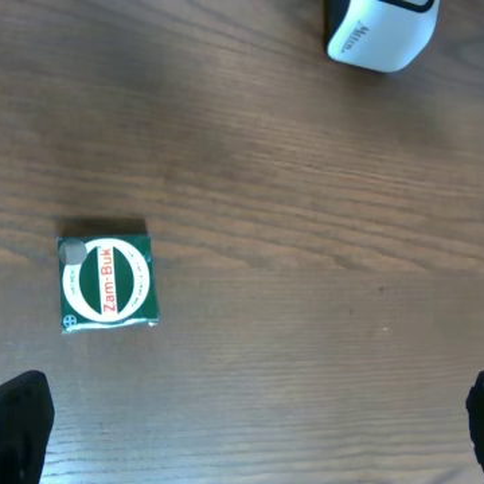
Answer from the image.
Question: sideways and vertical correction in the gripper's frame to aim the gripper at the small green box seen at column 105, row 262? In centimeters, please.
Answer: left: 10.2, down: 7.0

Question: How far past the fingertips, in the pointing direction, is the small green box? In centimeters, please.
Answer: 18.8

